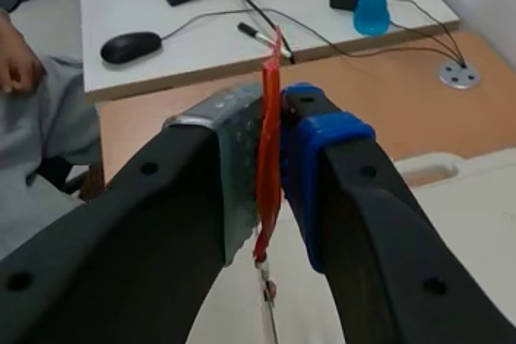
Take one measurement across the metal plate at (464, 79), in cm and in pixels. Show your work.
Real size ≈ 7.3 cm
Edge pixels: (439, 70), (480, 81)
Size in pixels = sqrt((480 - 439)^2 + (81 - 70)^2) = 42 px
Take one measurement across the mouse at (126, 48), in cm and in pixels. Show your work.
Real size ≈ 10.5 cm
Edge pixels: (101, 57), (160, 37)
Size in pixels = sqrt((160 - 101)^2 + (57 - 37)^2) = 62 px
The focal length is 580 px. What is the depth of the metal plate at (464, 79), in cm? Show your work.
Distance = focal length * real size / size in pixels = 580 * 7.3 / 42 = 100.8 cm
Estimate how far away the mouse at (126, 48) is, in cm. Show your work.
Distance = focal length * real size / size in pixels = 580 * 10.5 / 62 = 98.2 cm
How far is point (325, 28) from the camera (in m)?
1.087
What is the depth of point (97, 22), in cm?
108.9
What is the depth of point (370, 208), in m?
0.080
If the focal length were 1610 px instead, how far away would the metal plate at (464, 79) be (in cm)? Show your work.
Distance = focal length * real size / size in pixels = 1610 * 7.3 / 42 = 279.8 cm
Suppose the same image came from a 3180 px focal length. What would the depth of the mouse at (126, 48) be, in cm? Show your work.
Distance = focal length * real size / size in pixels = 3180 * 10.5 / 62 = 538.5 cm
